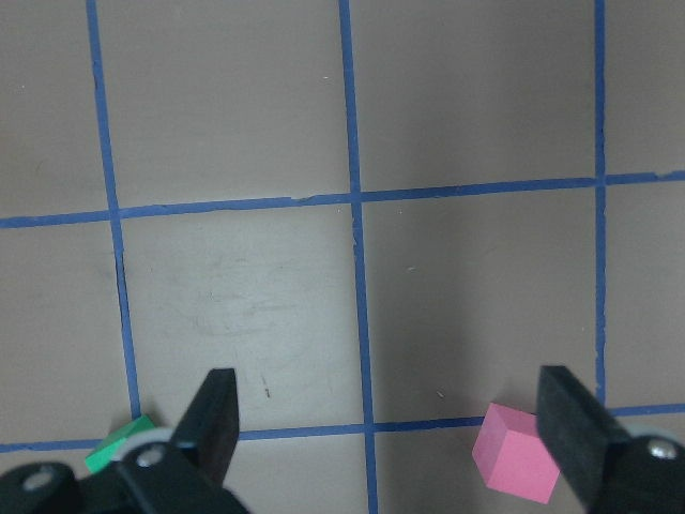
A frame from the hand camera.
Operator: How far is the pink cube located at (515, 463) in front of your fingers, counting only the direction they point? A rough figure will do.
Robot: Approx. 10 in.
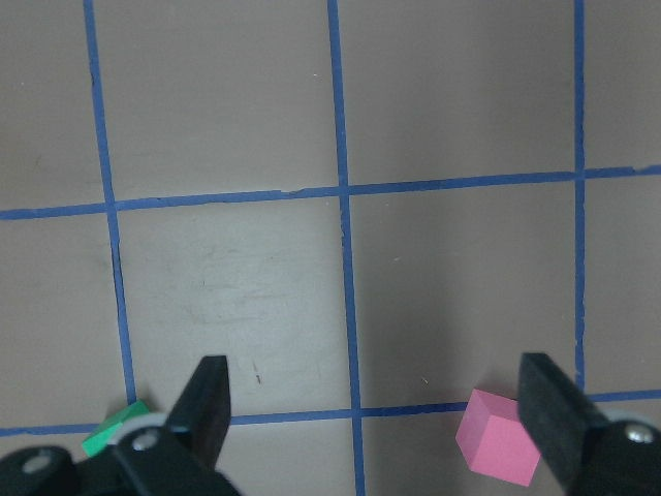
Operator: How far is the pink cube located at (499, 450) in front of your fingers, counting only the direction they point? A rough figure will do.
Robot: Approx. 10 in.
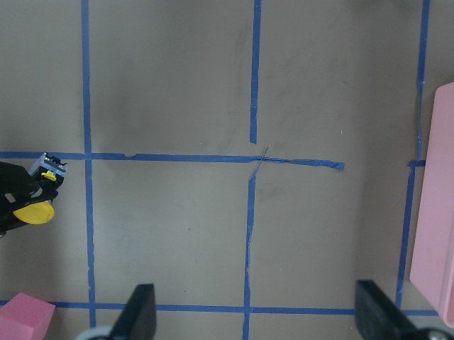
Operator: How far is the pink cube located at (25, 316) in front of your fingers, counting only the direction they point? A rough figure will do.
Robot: Approx. 11 in.
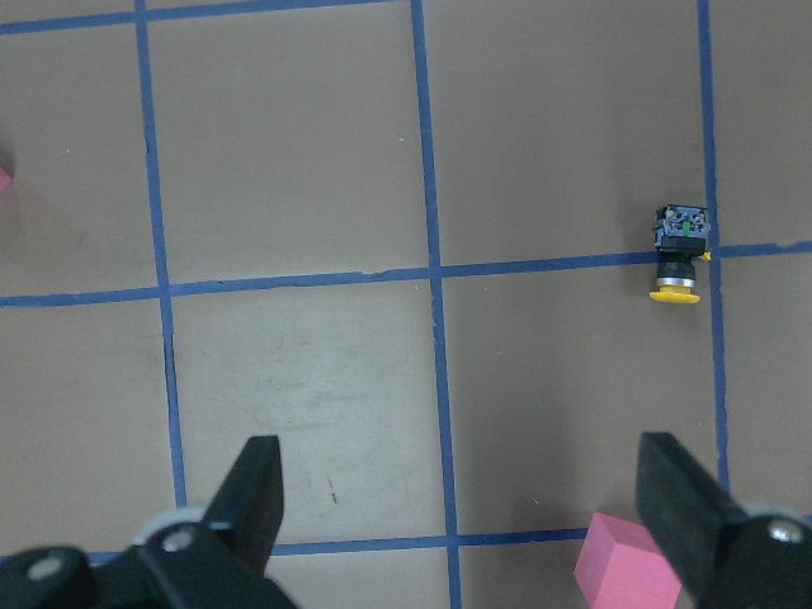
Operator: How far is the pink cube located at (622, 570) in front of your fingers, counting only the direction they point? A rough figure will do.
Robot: Approx. 10 in.
